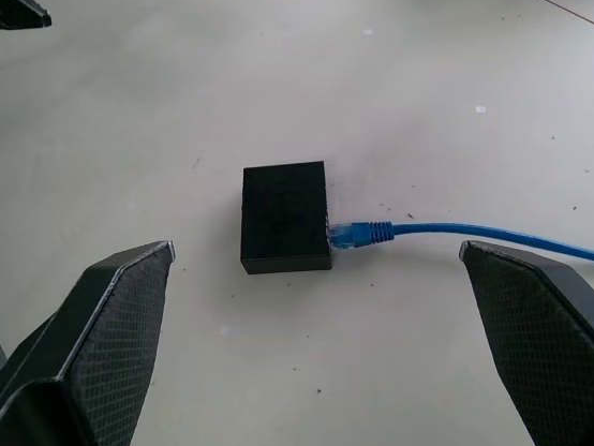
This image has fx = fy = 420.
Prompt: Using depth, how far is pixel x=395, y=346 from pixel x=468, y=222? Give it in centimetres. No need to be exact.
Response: 7 centimetres.

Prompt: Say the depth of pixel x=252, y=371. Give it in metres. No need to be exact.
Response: 0.20 metres.

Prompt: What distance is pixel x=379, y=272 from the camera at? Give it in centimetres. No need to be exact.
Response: 21 centimetres.

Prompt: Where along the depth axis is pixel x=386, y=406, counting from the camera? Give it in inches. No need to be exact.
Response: 7 inches.

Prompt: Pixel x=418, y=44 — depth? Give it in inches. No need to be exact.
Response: 11 inches.

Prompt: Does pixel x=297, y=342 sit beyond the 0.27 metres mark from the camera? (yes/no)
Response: No.

